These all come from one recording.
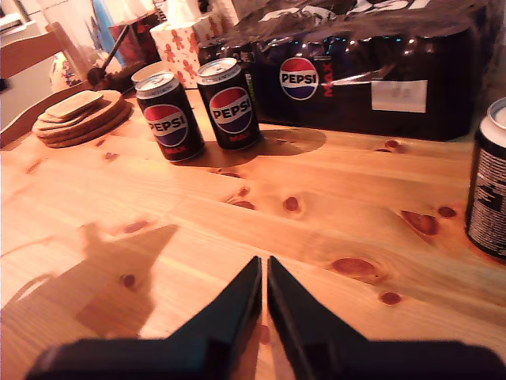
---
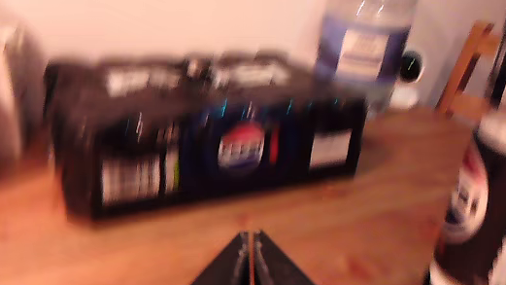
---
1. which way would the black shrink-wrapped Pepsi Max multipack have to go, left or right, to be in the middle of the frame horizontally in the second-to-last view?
left
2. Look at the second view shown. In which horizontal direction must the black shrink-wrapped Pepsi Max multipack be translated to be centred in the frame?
right
